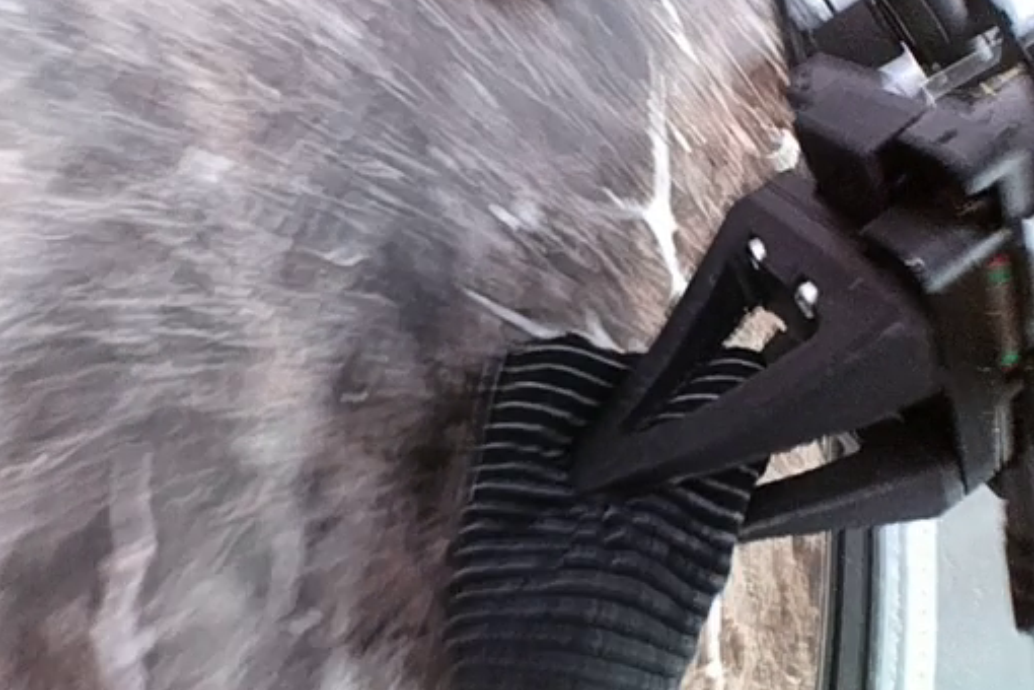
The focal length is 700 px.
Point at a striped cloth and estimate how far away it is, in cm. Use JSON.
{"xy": [578, 595], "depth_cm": 13.6}
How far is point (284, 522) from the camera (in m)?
0.140
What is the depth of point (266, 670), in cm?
12.7
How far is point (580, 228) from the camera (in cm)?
22.0
